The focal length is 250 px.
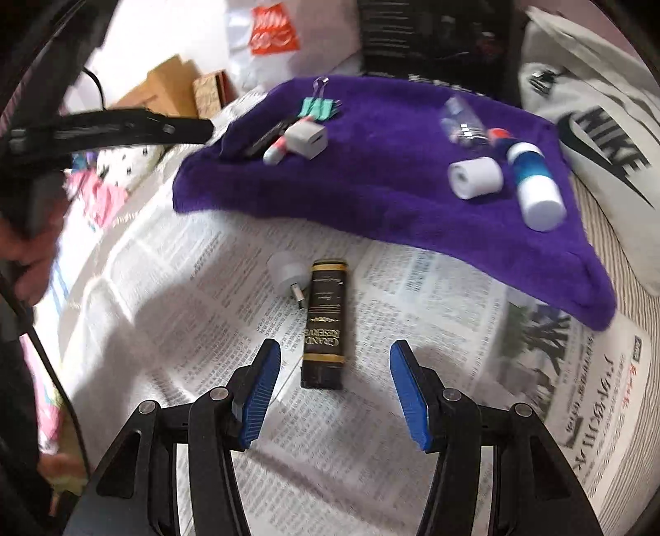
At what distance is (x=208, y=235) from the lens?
0.196 metres

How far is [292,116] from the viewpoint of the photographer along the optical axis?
0.821 ft

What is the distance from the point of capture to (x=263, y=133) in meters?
0.244

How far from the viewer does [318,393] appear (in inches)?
5.08

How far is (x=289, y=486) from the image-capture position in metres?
0.097

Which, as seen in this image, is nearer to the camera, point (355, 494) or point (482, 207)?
point (355, 494)

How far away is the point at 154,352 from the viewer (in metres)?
0.147

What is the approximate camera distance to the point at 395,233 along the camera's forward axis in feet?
0.510

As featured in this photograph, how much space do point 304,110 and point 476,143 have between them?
0.194 meters

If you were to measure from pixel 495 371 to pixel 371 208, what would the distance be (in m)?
0.121

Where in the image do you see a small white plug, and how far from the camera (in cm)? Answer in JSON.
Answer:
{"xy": [284, 274], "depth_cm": 14.2}

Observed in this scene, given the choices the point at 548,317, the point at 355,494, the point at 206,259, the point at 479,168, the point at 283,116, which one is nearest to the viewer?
the point at 355,494

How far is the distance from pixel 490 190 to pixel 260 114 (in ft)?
0.823

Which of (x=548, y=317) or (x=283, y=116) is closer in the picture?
(x=548, y=317)

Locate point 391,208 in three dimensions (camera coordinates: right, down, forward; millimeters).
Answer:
(32, -41, 138)

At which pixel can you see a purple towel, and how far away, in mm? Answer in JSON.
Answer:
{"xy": [371, 173], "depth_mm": 191}

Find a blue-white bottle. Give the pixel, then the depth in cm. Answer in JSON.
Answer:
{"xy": [536, 185], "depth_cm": 12.7}

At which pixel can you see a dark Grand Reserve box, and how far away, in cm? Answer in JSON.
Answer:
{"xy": [325, 322], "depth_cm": 13.7}

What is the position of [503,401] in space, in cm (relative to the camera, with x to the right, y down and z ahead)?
(9.5, 6.8, 10.8)

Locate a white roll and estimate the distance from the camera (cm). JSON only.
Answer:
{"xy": [474, 177], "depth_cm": 14.6}

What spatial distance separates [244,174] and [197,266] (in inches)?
3.23

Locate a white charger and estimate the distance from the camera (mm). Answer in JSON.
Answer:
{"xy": [305, 139], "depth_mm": 190}

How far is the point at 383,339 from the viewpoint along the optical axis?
137 mm
